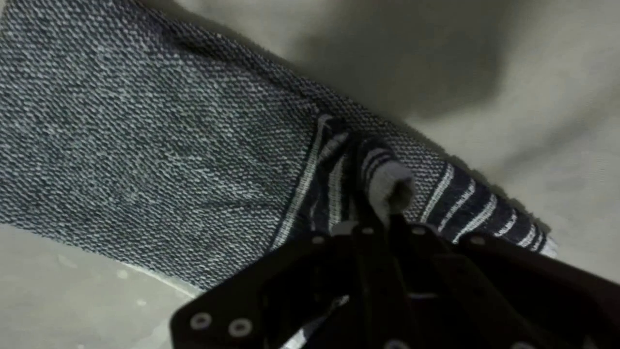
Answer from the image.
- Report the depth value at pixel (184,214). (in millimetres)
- 227 mm
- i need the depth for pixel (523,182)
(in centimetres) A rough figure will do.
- 26 cm
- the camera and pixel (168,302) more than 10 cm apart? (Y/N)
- Y
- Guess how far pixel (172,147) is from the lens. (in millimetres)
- 211 mm
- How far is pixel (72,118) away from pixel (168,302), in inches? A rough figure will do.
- 6 in
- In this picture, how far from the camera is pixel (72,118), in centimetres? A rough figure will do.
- 20 cm
